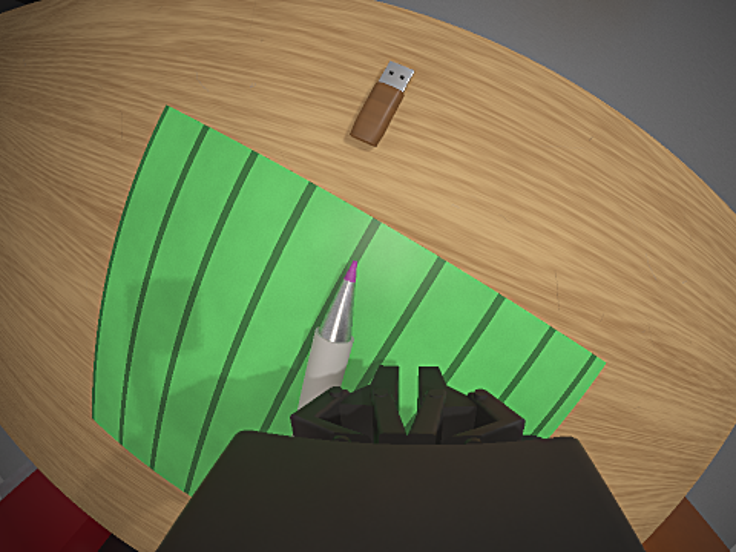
Query: What's the range from the camera to the USB stick at pixel (382, 105)?
Result: 13.0 centimetres.
Query: What's the range from the camera to the marker at pixel (331, 342)?
Result: 14.1 centimetres.
Query: What's the range from the camera to the surface at (213, 316)?
Result: 16.5 centimetres.
Query: What's the range from the camera to the surface at (128, 272)?
Result: 16.7 centimetres.
Query: What's the range from the camera to the surface at (480, 348)?
Result: 15.3 centimetres.
Query: What's the range from the camera to the surface at (404, 307)?
Result: 15.3 centimetres.
Query: The surface at (37, 390) or the surface at (678, 318), farther from camera?
Result: The surface at (37, 390).
